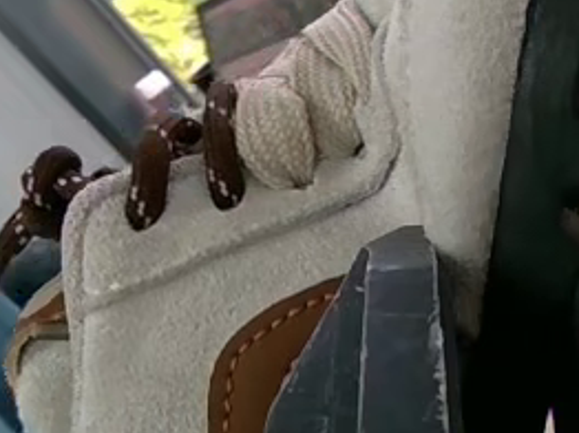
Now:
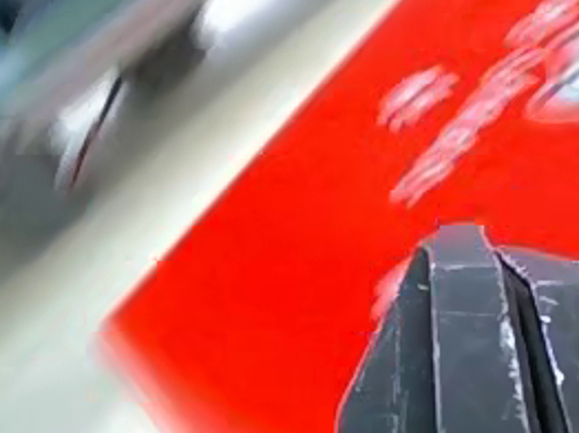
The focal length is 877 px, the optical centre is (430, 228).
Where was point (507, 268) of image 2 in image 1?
moved
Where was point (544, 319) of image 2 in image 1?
moved
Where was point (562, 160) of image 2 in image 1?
out of view
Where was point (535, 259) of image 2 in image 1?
moved
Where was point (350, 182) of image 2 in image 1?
out of view
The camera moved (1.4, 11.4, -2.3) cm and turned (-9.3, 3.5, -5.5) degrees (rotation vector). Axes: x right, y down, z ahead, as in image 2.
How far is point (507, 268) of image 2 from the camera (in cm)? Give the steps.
Match in image 1: it moved, so can't triangulate
Depth ≈ 8.6 cm
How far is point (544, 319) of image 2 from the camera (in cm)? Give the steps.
Match in image 1: it moved, so can't triangulate
Depth ≈ 7.7 cm
